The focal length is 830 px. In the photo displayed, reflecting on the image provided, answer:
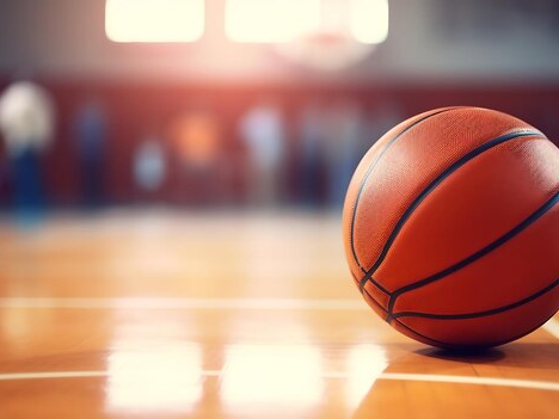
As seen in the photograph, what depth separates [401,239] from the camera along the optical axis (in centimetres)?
187

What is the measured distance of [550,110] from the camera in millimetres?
12172

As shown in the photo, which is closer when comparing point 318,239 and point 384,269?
point 384,269

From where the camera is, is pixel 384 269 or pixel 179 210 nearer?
pixel 384 269

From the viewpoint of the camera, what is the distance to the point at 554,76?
11946mm

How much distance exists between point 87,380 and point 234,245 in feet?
12.1

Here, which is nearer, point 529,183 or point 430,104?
point 529,183

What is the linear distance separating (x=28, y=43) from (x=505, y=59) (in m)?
6.87

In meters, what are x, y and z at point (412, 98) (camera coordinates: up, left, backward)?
(1.66, -1.99, -12.28)

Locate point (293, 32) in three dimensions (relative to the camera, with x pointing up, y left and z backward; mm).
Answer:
(2473, -193, -11572)

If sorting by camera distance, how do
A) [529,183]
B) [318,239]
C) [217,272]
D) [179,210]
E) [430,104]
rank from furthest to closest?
[430,104]
[179,210]
[318,239]
[217,272]
[529,183]

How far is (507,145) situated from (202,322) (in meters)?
1.11

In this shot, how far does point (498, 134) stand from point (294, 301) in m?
1.26

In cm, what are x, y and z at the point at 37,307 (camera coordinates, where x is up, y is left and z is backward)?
(-34, 83, -287)

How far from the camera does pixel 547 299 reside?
74.2 inches

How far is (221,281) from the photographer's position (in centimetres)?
363

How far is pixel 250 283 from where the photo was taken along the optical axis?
3541 millimetres

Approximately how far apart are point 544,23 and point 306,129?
3778 mm

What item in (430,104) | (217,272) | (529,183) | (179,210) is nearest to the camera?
(529,183)

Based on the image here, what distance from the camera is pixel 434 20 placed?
11.7m

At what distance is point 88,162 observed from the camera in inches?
496

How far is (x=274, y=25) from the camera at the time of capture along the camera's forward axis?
11559mm

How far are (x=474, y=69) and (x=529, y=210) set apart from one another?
10533 millimetres
